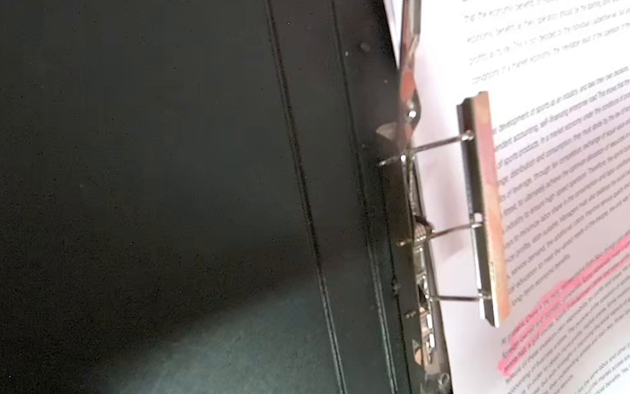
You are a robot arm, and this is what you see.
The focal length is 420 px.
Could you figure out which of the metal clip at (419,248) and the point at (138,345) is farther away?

I think the metal clip at (419,248).

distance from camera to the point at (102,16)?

It's roughly 89 millimeters from the lens.

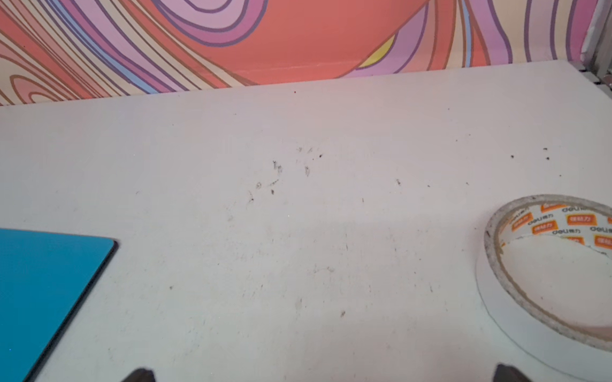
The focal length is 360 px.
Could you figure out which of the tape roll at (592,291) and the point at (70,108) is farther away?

I think the point at (70,108).

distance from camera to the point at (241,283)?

It's roughly 224 millimeters from the lens.

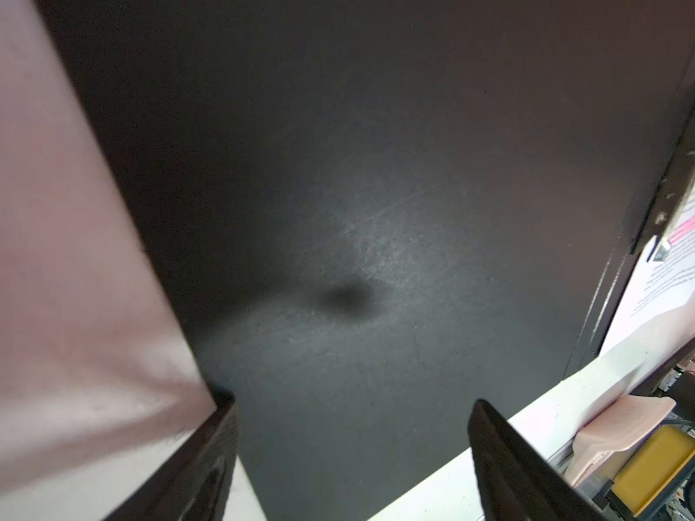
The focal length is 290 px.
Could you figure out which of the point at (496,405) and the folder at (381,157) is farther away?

I think the point at (496,405).

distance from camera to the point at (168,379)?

It's roughly 83 millimeters from the lens.

